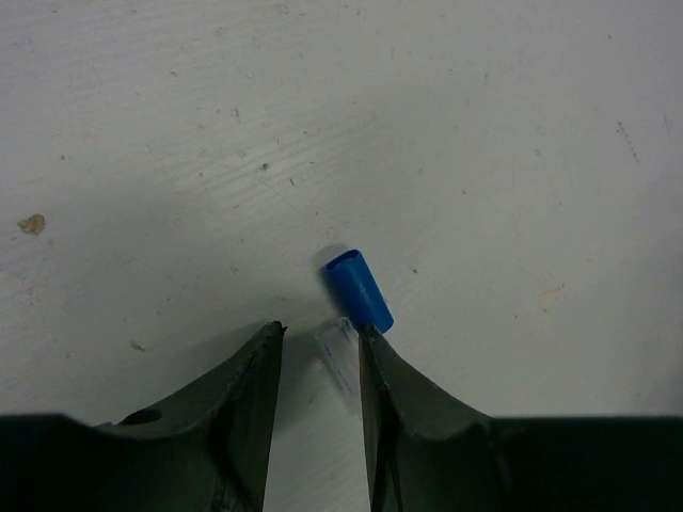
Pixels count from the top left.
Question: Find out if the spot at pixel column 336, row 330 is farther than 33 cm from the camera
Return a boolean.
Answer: False

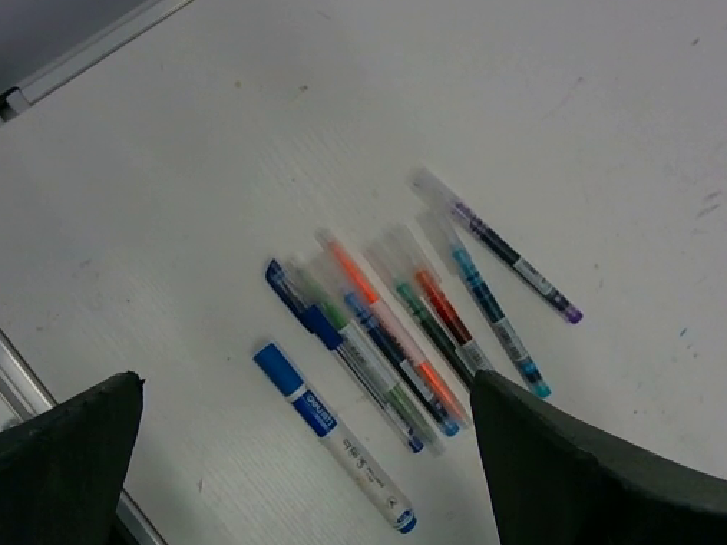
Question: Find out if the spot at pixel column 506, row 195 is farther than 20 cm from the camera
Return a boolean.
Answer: True

